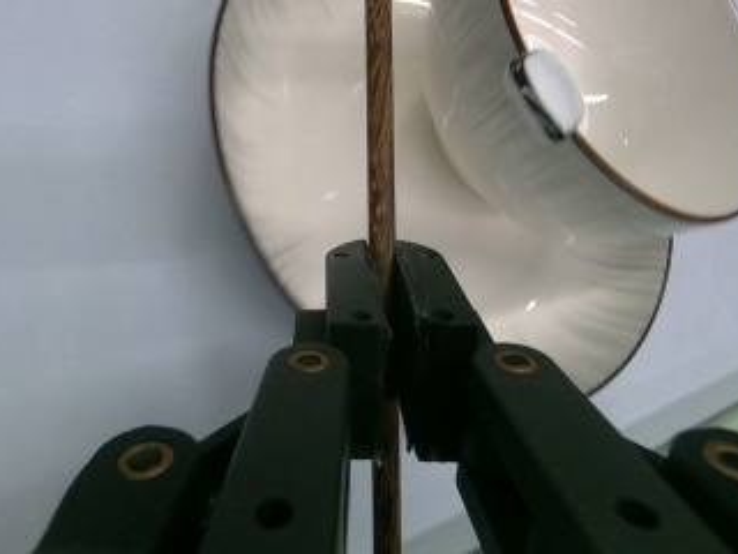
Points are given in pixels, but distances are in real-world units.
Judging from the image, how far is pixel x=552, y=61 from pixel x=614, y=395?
16.1 centimeters.
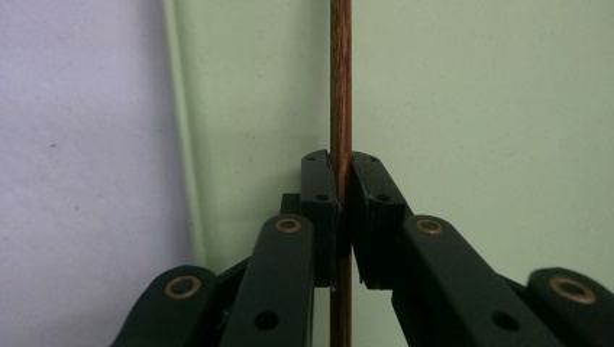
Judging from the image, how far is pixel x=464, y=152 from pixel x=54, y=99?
15.2 centimeters.
